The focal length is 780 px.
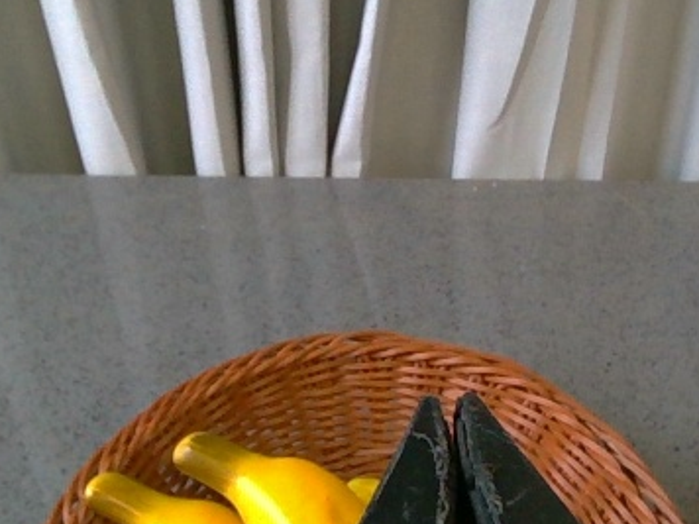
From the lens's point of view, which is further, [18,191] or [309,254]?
[18,191]

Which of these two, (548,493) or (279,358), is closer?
(548,493)

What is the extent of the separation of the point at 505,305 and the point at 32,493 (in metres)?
0.294

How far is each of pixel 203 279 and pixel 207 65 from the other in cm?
17.8

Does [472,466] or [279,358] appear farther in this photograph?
[279,358]

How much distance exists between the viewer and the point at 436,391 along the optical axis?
371 mm

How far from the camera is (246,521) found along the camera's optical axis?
0.287 meters

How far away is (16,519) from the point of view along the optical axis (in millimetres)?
382

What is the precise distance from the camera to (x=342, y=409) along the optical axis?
37.9 cm

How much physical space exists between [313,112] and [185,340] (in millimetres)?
228

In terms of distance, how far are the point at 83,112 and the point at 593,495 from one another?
20.00 inches

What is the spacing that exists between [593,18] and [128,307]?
1.256 feet

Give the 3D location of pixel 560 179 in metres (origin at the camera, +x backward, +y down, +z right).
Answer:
(-0.641, -0.069, 0.176)

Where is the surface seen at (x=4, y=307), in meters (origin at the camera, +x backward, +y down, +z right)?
(-0.525, 0.030, -0.226)

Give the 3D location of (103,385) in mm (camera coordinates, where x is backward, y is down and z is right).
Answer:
(-460, 71, -142)

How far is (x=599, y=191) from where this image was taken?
0.624 m

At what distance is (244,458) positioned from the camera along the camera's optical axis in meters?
0.297

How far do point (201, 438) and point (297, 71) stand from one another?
37.3 centimetres

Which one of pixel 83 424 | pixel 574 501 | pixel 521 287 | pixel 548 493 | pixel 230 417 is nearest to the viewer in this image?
pixel 548 493

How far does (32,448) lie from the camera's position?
1.379 ft

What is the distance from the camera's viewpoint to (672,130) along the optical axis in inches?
24.69

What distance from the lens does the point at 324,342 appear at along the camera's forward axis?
1.244ft

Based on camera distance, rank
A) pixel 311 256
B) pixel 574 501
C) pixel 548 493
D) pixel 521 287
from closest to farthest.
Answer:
pixel 548 493 < pixel 574 501 < pixel 521 287 < pixel 311 256
